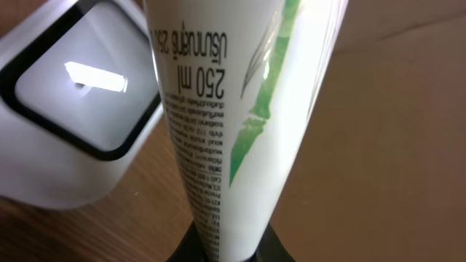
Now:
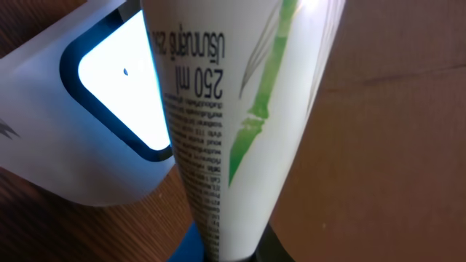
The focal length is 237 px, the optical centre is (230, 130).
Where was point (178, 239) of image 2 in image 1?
[160, 233]
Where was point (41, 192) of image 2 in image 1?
[13, 202]
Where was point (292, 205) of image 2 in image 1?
hidden
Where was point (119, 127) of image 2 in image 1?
[69, 134]
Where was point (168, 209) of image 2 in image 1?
[146, 206]
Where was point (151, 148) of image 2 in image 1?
[104, 149]
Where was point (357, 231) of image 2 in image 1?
[334, 205]
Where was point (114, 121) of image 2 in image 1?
[63, 128]
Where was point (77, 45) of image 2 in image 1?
[14, 66]
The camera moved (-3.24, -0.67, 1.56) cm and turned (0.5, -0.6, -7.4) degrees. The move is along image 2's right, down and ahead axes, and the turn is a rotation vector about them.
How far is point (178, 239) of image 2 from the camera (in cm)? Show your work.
In image 1: (160, 233)
Lens distortion: small
With the camera's turn undone = (160, 233) rotated by (-0.5, 0.6, 7.4) degrees = (150, 225)
Parallax in x = 150 - 178 = -28 px
Pixels from centre = 150 - 230 = -80 px
Depth = (focal length · move right - pixels from centre · move ahead) / parallax = (237 · (-3.24) - (-80) · 1.56) / (-28) = (-767.88 - (-124.8)) / (-28) = -643.08 / (-28) = 23.0 cm
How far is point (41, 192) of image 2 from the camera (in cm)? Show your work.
In image 1: (13, 202)
Lens distortion: small
With the camera's turn undone = (13, 202) rotated by (-0.5, 0.6, 7.4) degrees = (10, 175)
Parallax in x = 10 - 41 = -31 px
Pixels from centre = 10 - 230 = -220 px
Depth = (focal length · move right - pixels from centre · move ahead) / parallax = (237 · (-3.24) - (-220) · 1.56) / (-31) = (-767.88 - (-343.2)) / (-31) = -424.68 / (-31) = 13.7 cm
